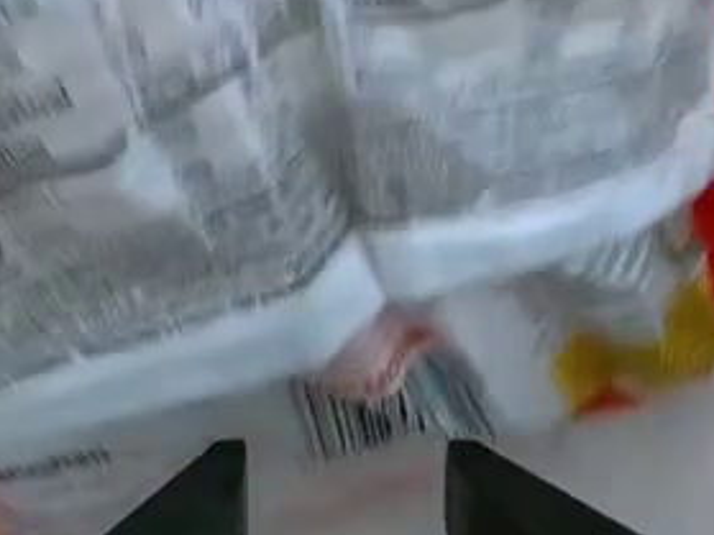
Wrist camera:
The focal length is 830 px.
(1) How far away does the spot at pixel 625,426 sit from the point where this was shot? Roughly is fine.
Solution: 13 centimeters
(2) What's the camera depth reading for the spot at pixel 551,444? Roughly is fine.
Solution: 13 centimeters
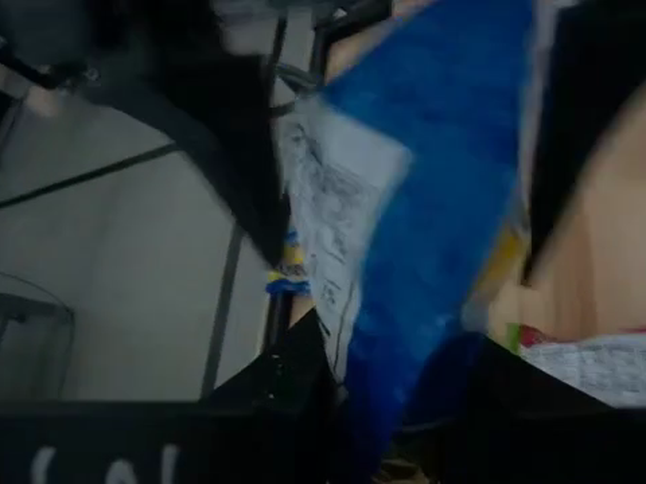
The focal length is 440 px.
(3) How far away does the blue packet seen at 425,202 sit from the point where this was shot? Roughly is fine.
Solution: 6 centimeters
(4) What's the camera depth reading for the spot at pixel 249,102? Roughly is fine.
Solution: 13 centimeters
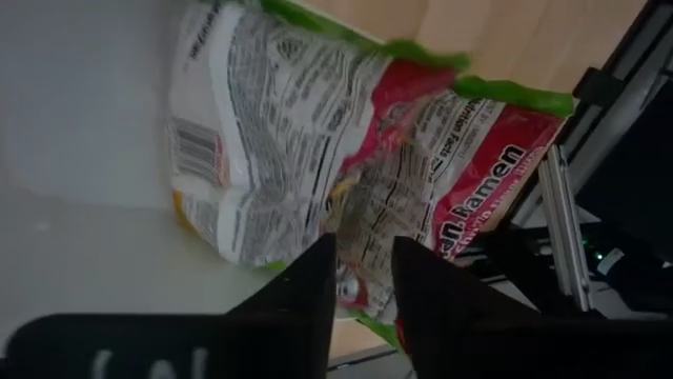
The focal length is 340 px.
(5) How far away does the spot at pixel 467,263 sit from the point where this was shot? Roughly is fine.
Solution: 36 centimeters
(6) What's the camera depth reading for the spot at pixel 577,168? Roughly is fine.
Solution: 36 centimeters
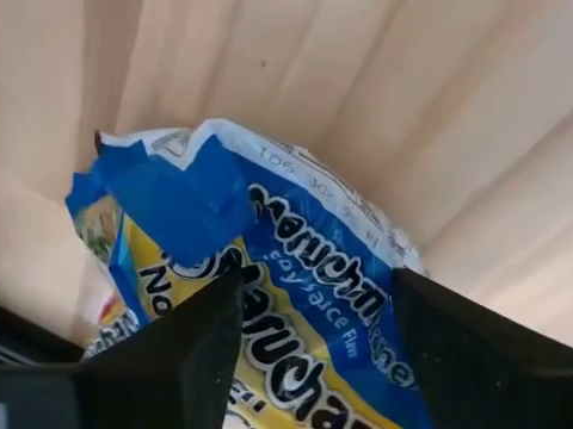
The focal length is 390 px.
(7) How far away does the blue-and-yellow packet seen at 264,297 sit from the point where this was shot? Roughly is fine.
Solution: 10 centimeters
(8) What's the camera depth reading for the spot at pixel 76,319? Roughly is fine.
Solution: 22 centimeters
